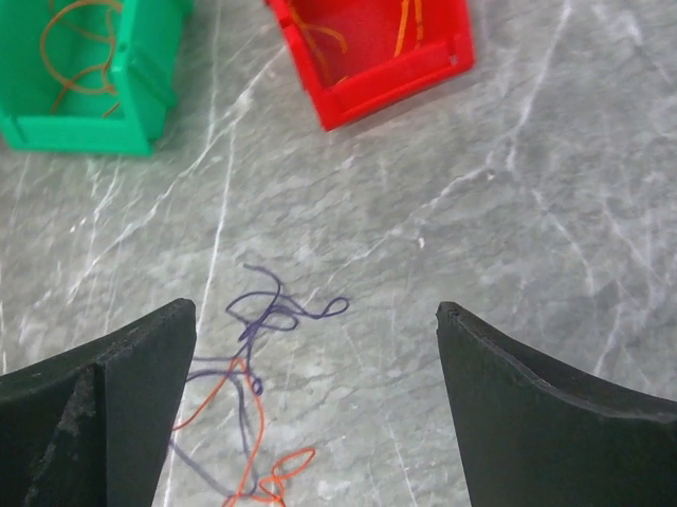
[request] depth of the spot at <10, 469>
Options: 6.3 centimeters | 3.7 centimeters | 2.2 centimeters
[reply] 6.3 centimeters
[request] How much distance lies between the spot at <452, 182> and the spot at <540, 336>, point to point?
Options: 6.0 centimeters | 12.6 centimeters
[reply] 12.6 centimeters
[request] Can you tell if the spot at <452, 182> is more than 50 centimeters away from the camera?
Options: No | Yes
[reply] No
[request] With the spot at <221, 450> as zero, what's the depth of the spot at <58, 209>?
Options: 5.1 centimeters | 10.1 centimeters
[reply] 5.1 centimeters
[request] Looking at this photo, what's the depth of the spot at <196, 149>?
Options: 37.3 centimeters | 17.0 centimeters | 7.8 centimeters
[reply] 37.3 centimeters
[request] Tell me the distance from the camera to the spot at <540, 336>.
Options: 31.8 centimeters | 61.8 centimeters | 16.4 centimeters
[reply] 31.8 centimeters
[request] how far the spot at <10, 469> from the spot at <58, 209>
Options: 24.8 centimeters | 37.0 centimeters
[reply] 37.0 centimeters
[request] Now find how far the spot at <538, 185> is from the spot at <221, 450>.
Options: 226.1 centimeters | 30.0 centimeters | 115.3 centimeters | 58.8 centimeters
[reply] 30.0 centimeters
